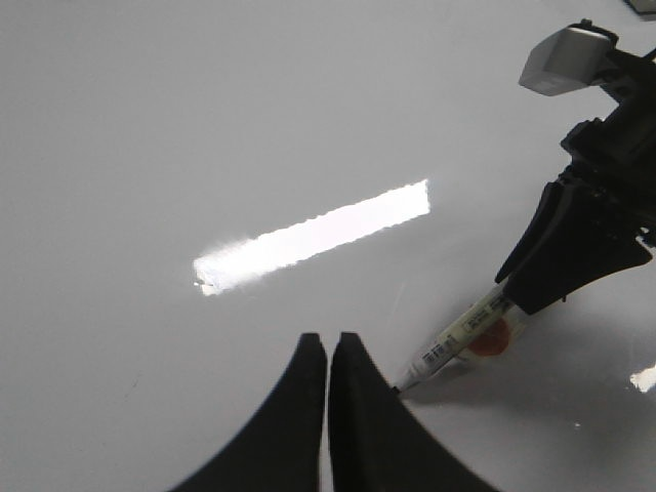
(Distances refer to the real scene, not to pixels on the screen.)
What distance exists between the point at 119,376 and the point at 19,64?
0.958 feet

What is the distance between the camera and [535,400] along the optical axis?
32.8 centimetres

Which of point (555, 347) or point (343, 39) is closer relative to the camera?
point (555, 347)

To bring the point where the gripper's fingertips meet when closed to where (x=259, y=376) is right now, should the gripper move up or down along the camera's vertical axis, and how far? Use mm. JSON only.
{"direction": "down", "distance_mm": 61}

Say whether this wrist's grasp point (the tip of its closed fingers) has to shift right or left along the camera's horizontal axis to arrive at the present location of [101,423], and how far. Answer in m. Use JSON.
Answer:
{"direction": "left", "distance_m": 0.128}

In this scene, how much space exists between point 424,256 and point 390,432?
12.19 inches

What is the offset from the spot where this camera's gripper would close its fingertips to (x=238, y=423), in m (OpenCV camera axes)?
(-0.053, 0.084, 0.183)

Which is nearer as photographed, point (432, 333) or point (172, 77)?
point (432, 333)

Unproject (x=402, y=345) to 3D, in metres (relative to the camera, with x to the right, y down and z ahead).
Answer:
(0.049, 0.080, 0.337)

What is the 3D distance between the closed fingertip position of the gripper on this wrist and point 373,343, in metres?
0.226

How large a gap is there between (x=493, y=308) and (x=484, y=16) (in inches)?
15.30

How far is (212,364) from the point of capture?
12.42 inches

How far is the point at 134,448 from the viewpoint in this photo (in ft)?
0.937

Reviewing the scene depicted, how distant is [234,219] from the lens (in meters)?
0.375

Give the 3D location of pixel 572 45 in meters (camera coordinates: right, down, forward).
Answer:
(0.116, -0.086, 0.244)

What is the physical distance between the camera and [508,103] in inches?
19.09

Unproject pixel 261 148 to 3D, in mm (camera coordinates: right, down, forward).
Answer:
(-55, -64, 416)

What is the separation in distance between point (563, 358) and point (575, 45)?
0.208 meters

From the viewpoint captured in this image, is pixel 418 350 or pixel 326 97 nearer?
pixel 418 350

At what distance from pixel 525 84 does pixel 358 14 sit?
293mm

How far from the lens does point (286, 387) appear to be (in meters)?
0.087

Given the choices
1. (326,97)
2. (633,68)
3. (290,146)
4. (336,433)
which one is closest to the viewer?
(336,433)

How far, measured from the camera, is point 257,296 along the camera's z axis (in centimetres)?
34.4

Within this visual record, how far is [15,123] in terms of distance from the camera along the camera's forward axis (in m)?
0.397

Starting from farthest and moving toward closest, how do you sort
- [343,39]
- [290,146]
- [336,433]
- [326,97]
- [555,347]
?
1. [343,39]
2. [326,97]
3. [290,146]
4. [555,347]
5. [336,433]

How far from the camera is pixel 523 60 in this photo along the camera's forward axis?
0.523 meters

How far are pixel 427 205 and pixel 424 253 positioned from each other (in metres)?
0.046
